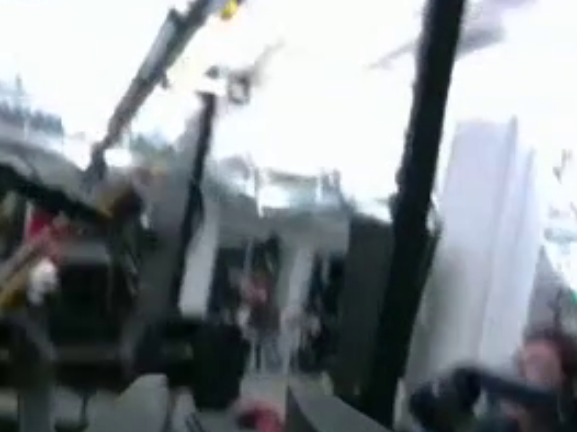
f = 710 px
[INFO] the spot at pixel <402, 325> z-depth: 0.7m.
[INFO] the spot at pixel <148, 16> observed depth: 3.9m.
[INFO] the spot at pixel <23, 137> z distance from camera: 4.4m.
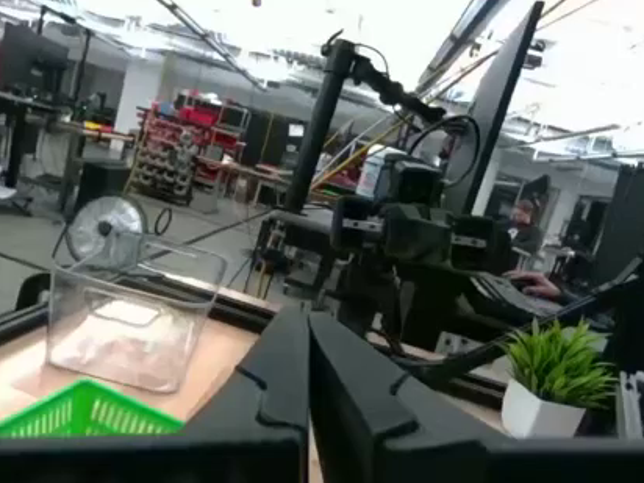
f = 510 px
[INFO] the spot at pixel <213, 86> z-depth: 5.1m.
[INFO] the spot at pixel <47, 71> observed depth: 4.4m.
[INFO] the spot at pixel <144, 14> z distance from camera: 5.0m.
